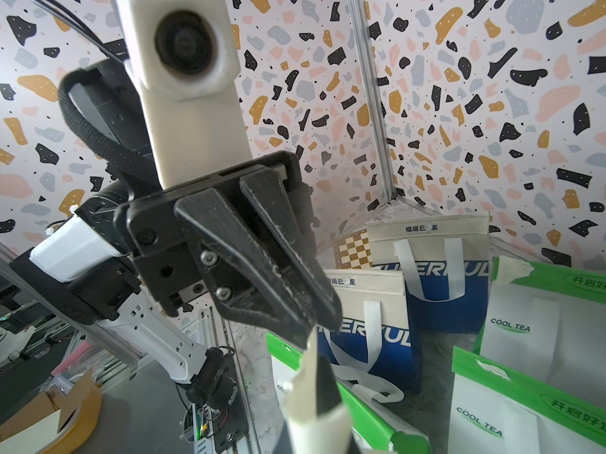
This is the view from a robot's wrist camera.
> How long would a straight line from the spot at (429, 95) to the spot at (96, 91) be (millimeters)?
My estimate is 706 mm.
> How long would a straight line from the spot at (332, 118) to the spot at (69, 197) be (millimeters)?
My estimate is 709 mm.
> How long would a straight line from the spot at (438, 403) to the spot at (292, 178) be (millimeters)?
My estimate is 498 mm.
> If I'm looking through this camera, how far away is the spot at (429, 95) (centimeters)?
Somewhere near 64.3 cm.
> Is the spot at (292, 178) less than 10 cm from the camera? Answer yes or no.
No
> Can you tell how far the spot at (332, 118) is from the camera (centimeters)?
Estimated at 80.0 cm.
